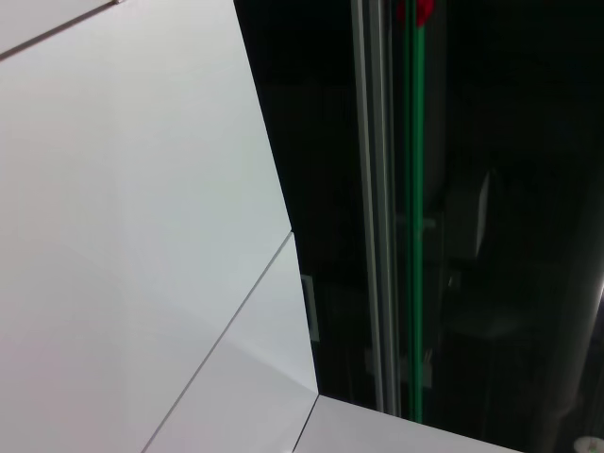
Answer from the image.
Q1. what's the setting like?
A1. white panels next to a dark area

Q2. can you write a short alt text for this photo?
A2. a tilted view of smooth white panels beside a dark, glassy-looking area with a green vertical strip.

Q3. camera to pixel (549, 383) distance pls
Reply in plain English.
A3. 10.6 ft, roughly.

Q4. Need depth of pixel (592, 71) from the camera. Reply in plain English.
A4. Its depth is about 7.5 ft.

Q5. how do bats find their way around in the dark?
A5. many bats make high-pitched sounds and listen for the echoes.

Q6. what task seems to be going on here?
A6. unclear, no obvious task in view

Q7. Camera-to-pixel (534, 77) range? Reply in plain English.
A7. Estimated at 7.9 ft.

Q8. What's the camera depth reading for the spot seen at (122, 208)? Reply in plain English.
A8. The spot seen at (122, 208) sits about 1.8 ft away.

